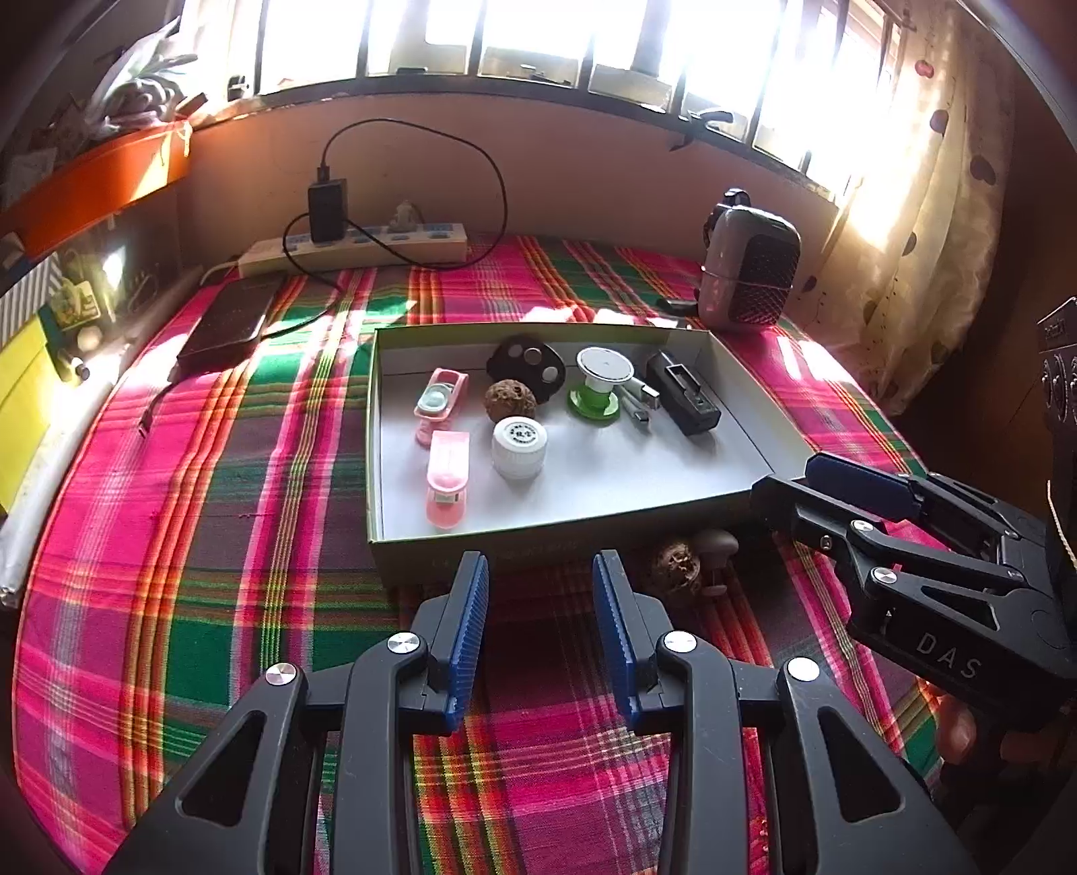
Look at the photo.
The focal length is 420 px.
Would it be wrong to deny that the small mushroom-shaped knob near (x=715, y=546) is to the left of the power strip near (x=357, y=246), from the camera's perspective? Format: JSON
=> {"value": "no"}
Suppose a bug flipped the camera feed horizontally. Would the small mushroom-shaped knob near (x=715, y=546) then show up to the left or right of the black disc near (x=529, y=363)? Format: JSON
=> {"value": "left"}
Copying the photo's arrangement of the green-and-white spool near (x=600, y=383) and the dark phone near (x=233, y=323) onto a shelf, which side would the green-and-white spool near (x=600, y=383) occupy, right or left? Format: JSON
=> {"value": "right"}
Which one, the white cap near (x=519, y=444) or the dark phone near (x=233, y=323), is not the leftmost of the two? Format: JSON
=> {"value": "the white cap"}
